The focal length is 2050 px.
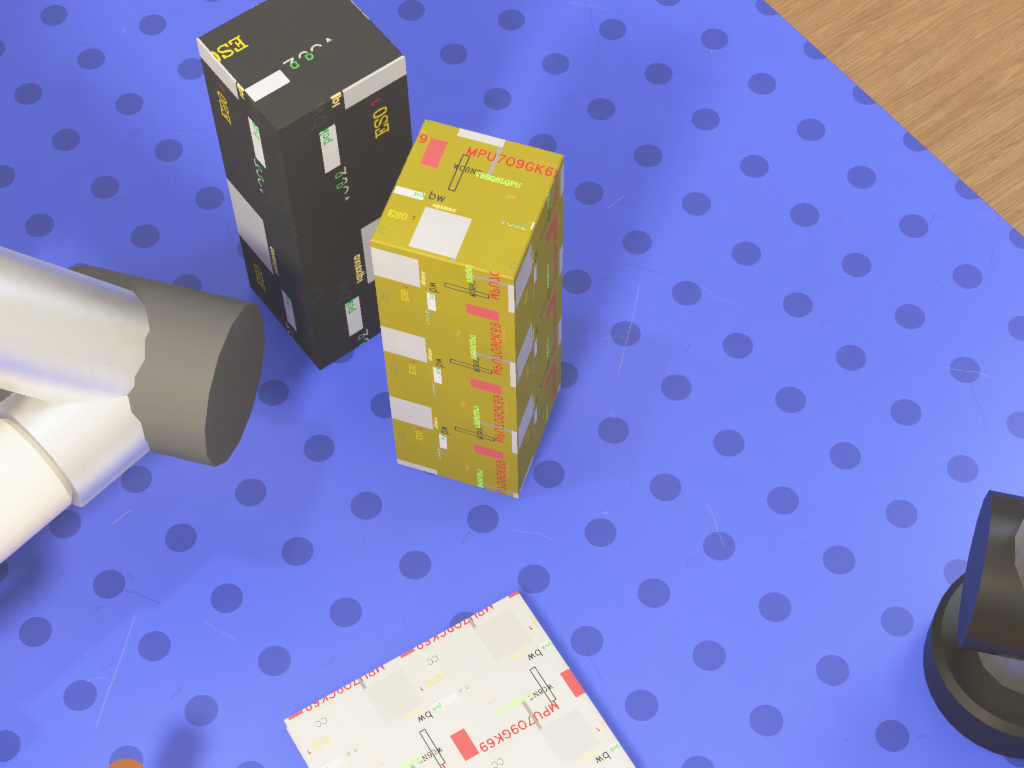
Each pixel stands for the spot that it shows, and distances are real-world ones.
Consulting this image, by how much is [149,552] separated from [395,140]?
257mm

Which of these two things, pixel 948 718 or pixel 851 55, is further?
pixel 851 55

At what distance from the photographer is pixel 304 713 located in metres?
1.027

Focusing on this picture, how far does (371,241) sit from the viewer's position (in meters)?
0.934

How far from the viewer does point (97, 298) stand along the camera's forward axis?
0.944 m

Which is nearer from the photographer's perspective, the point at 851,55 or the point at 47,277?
the point at 47,277

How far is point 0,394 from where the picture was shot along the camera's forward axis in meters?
1.098

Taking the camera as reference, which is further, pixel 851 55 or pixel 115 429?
pixel 851 55

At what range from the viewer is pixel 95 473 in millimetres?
960

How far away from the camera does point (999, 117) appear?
235.6cm

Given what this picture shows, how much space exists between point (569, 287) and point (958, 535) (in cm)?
25.9

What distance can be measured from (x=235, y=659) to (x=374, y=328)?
207mm

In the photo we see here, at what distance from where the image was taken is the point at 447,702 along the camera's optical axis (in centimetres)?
102.9

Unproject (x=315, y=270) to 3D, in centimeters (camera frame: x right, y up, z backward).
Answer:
(-10.2, 5.9, -106.7)

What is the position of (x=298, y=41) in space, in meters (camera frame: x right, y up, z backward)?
(-0.103, 0.165, -0.987)

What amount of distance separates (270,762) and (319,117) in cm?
32.1

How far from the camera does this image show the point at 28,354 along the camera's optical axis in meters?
0.915

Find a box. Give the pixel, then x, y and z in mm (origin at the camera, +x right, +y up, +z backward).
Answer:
(471, 304), at (-19, 37, -951)
